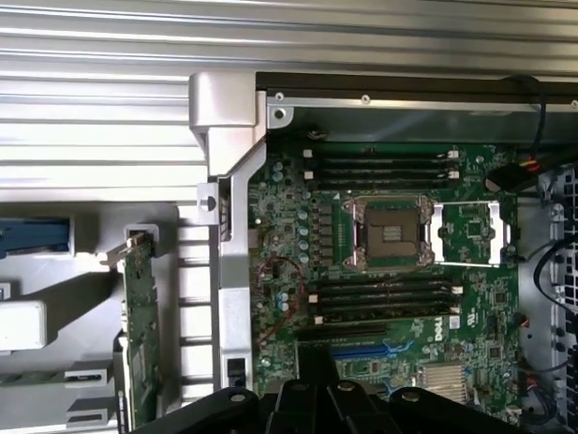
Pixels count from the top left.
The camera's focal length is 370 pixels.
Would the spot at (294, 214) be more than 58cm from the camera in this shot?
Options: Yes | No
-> No
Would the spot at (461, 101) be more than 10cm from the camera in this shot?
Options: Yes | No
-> Yes
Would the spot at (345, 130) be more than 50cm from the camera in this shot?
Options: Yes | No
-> No
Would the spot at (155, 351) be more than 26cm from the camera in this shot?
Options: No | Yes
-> Yes
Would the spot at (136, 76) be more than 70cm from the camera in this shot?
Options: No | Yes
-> No
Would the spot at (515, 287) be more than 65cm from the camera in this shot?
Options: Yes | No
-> No
